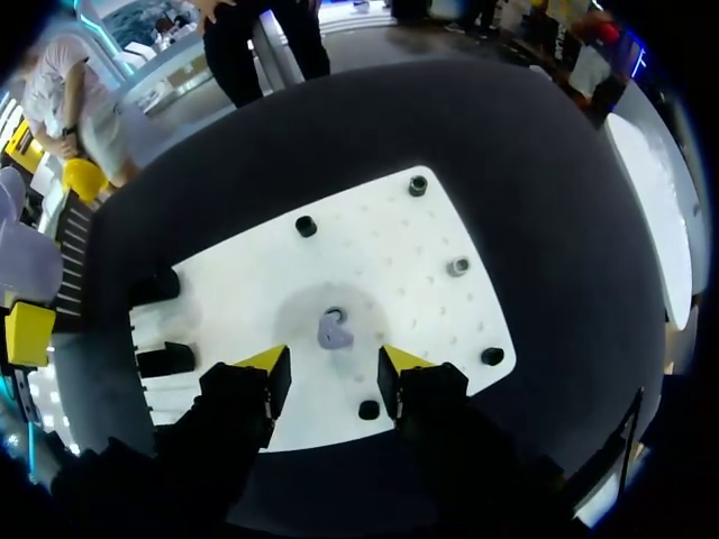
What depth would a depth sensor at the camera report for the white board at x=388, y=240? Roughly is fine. Depth: 14 centimetres.
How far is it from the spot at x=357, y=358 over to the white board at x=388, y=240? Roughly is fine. Estimated: 7 centimetres.
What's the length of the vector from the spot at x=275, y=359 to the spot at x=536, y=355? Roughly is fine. 16 centimetres
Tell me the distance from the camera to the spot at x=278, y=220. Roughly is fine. I'd estimate 16 centimetres.
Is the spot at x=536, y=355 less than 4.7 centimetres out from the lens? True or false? False
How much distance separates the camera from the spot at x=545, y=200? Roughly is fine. The camera is 14 centimetres from the spot at x=545, y=200.
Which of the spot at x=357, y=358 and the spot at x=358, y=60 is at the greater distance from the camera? The more distant is the spot at x=358, y=60.
